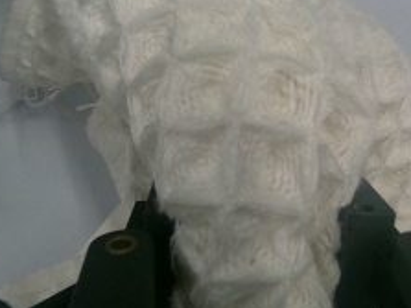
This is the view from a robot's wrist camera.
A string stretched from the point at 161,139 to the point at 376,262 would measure 5 centimeters.
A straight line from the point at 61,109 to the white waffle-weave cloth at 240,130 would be 9 centimeters long.
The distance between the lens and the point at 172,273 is 7 centimeters.
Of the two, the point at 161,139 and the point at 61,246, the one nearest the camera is the point at 161,139.
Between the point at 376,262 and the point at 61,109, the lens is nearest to the point at 376,262.
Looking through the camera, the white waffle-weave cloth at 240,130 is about 7 centimeters away.
